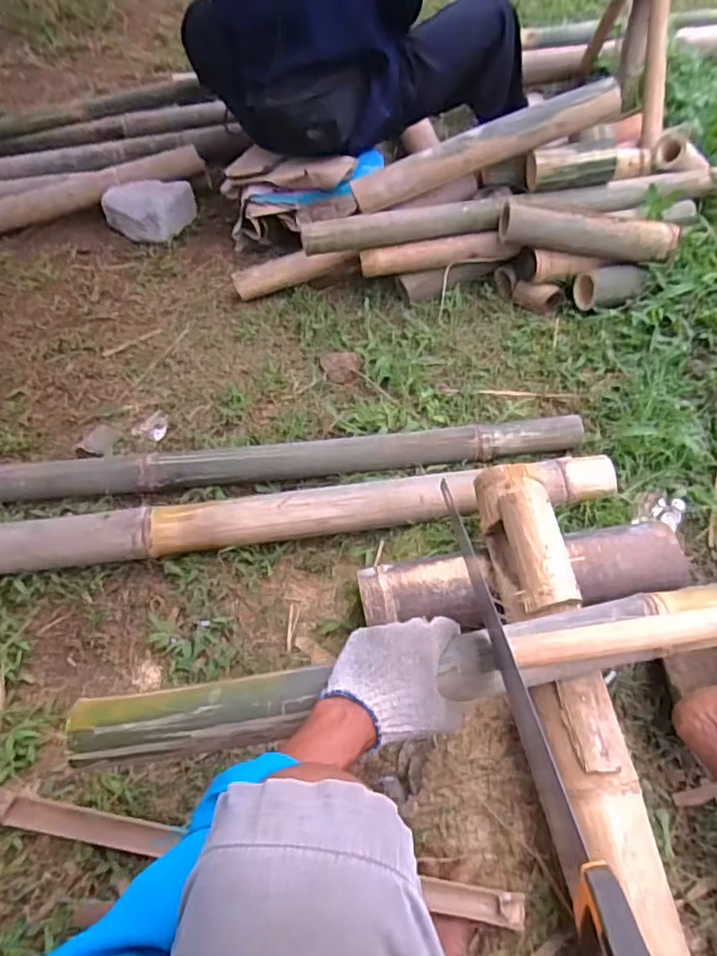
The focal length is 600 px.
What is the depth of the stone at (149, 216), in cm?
148.7
